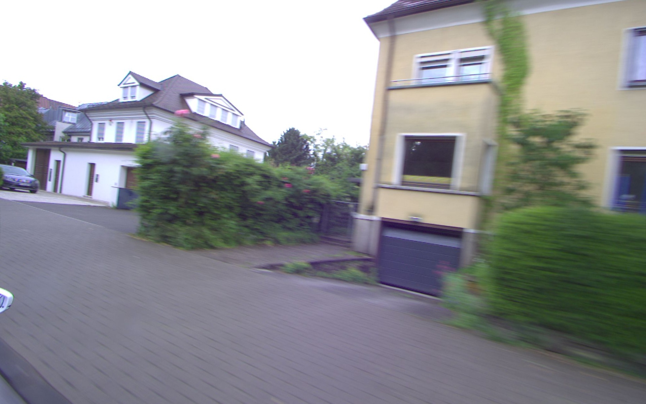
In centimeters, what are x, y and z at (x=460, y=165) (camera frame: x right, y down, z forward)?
(374, -122, 912)

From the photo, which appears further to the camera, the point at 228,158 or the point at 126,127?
the point at 126,127

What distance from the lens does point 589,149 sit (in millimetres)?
7815

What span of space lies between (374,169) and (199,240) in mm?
6520

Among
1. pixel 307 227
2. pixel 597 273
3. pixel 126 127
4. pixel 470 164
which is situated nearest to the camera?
pixel 597 273

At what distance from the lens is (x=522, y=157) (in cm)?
793

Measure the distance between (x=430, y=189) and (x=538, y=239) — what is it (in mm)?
5359

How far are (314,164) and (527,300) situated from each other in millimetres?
39990

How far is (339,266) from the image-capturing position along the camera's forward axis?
898cm

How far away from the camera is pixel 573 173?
25.5ft

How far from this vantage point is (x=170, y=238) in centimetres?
812

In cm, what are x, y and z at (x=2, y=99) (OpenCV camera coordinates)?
(-3202, -1063, 3301)

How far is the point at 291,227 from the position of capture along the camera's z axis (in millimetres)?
11951

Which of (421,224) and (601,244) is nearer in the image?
(601,244)

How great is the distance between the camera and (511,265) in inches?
168

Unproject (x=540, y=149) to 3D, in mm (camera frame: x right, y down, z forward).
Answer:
(5122, -1393, 7884)

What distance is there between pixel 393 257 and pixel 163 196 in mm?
6673

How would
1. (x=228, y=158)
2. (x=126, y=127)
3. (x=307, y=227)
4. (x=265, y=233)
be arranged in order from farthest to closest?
(x=126, y=127)
(x=307, y=227)
(x=265, y=233)
(x=228, y=158)

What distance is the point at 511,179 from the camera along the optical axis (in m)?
7.96

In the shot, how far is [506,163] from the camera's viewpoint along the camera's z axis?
984 centimetres

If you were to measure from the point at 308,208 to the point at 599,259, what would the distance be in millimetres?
9215

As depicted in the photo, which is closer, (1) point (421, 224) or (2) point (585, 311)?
(2) point (585, 311)

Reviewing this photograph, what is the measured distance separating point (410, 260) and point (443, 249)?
1005 mm
